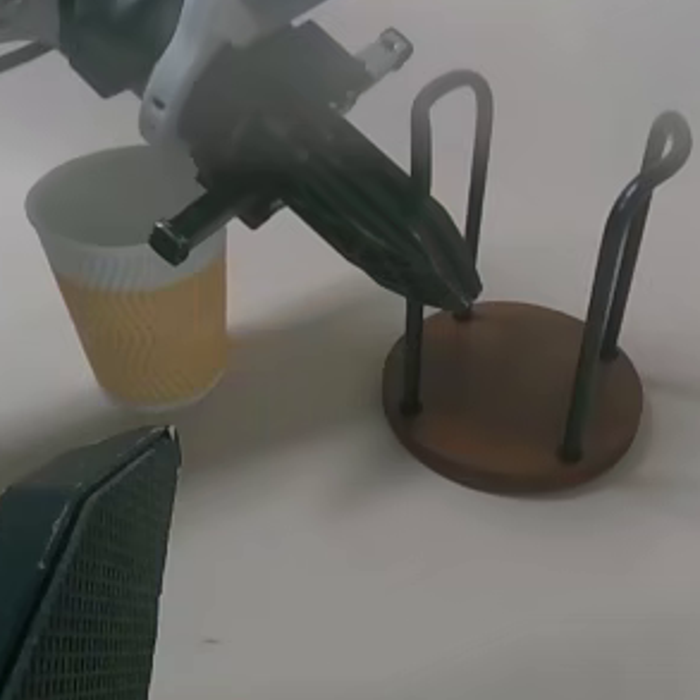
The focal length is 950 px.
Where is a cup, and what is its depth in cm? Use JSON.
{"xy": [149, 318], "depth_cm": 35.1}
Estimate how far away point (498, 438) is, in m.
0.369
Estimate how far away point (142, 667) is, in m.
0.088
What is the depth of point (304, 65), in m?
0.291
